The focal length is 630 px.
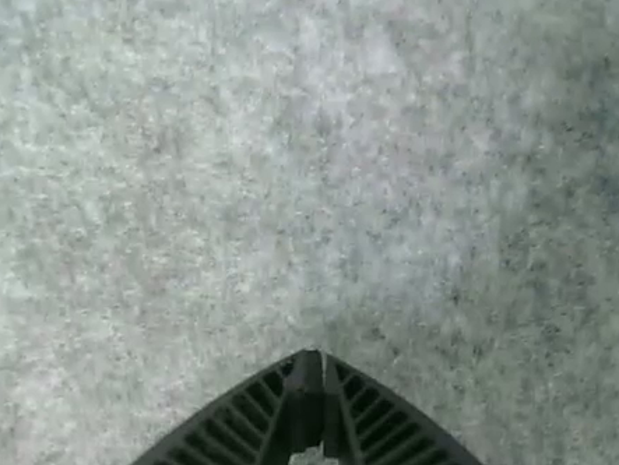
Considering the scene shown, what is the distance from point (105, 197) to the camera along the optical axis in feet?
0.487

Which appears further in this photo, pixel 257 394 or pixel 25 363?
pixel 25 363

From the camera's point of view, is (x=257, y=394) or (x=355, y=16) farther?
(x=355, y=16)

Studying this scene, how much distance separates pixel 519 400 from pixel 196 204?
0.085 metres

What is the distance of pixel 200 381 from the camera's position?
139mm

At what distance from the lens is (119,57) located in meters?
0.155

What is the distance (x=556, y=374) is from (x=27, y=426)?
11.6 cm

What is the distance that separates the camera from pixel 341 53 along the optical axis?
15.3 centimetres

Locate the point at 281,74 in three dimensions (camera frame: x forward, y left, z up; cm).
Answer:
(15.3, 0.6, 3.7)

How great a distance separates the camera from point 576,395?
0.135 metres

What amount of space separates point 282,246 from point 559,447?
0.251 ft

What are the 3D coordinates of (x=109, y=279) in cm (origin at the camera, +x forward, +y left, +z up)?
(14.4, 4.4, -1.1)

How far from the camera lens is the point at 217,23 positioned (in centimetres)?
15.5

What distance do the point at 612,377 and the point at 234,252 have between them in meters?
0.090

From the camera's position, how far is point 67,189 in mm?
149

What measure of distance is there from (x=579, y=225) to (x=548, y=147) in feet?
0.066

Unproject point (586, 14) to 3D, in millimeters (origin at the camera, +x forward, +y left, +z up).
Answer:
(153, -68, 53)

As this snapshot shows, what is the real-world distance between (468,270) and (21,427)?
10.3 centimetres

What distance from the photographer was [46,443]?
0.452 ft

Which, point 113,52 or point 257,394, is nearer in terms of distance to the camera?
point 257,394

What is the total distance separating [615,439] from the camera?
0.133 m
